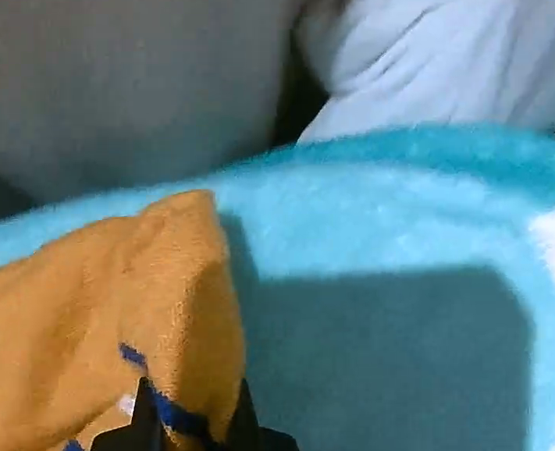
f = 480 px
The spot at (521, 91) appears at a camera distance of 15.8 cm.
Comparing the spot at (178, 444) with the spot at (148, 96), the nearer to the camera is the spot at (178, 444).
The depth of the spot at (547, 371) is 12.6 cm.
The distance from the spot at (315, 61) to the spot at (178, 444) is 12.8 cm.
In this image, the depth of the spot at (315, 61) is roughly 16.0 cm.
